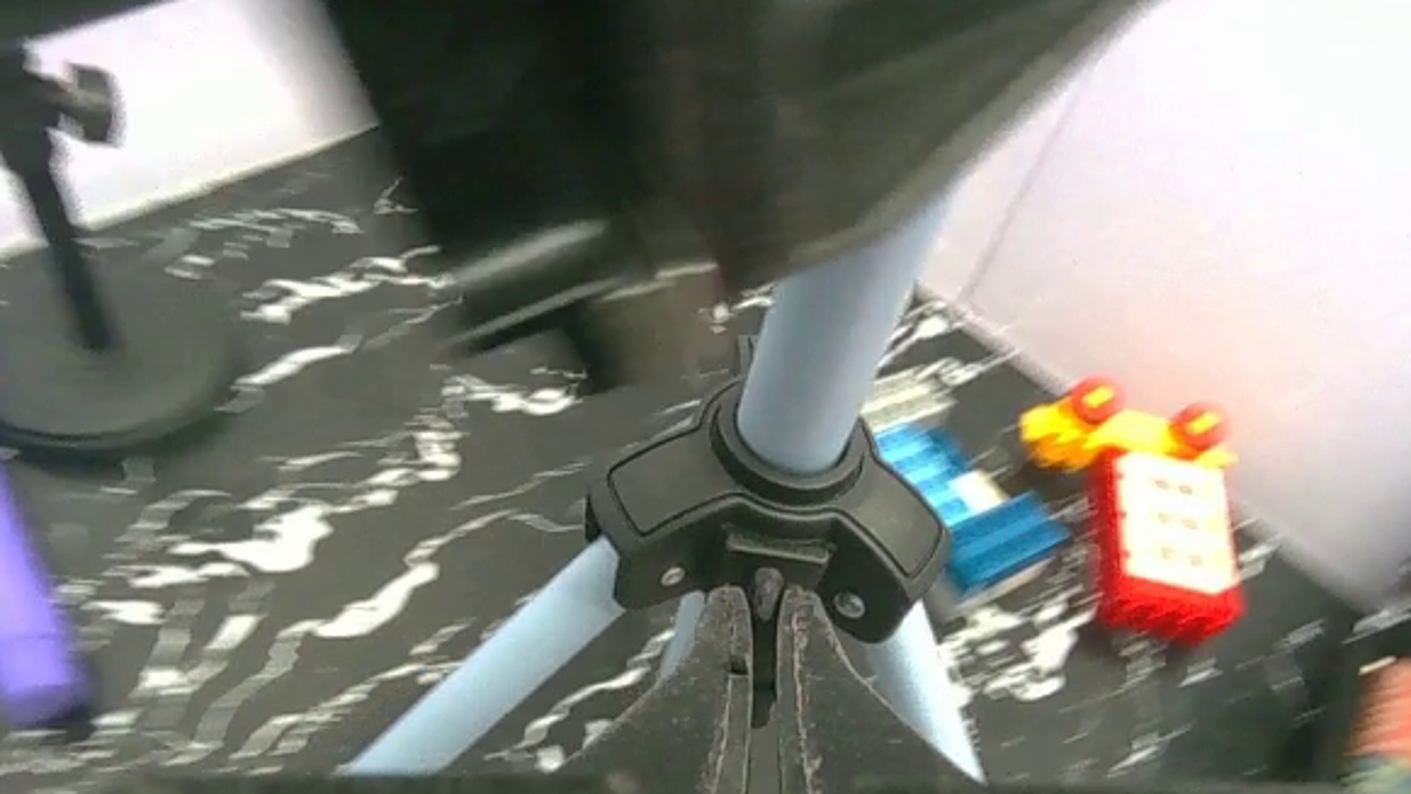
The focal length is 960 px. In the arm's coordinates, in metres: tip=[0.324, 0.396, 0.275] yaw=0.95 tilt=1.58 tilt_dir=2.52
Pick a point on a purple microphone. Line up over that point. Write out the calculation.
Purple microphone: at (44, 685)
Going straight down, the gripper lands at: (768, 616)
Offset right in the picture ≈ -0.219 m
Offset up in the picture ≈ 0.087 m (as if seen from straight overhead; perspective puts the point's pixel below the landing spot)
Picture right, in the arm's axes = (cos(yaw), sin(yaw)) = (cos(0.95), sin(0.95)) = (0.582, 0.813)
Picture up, in the arm's axes = (-sin(yaw), cos(yaw)) = (-0.813, 0.582)
Move = offset right · picture right + offset up · picture up = -0.219 · (0.582, 0.813) + 0.087 · (-0.813, 0.582) = (-0.198, -0.127) m
New position = tip + move = (0.324, 0.396) + (-0.198, -0.127) = (0.126, 0.269) m
Length of the move = √((-0.198)² + (-0.127)²) = 0.235 m
Lined up before the move (within 0.02 m)? 0.235 ≥ 0.02, so no
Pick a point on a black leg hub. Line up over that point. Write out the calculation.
Black leg hub: at (693, 511)
Going straight down, the gripper lands at: (768, 616)
Offset right in the picture ≈ -0.014 m
Offset up in the picture ≈ 0.016 m
Picture right, in the arm's axes = (cos(yaw), sin(yaw)) = (cos(0.95), sin(0.95)) = (0.582, 0.813)
Picture up, in the arm's axes = (-sin(yaw), cos(yaw)) = (-0.813, 0.582)
Move = offset right · picture right + offset up · picture up = -0.014 · (0.582, 0.813) + 0.016 · (-0.813, 0.582) = (-0.021, -0.002) m
New position = tip + move = (0.324, 0.396) + (-0.021, -0.002) = (0.303, 0.394) m
Length of the move = √((-0.021)² + (-0.002)²) = 0.021 m
Lined up before the move (within 0.02 m)? 0.021 ≥ 0.02, so no
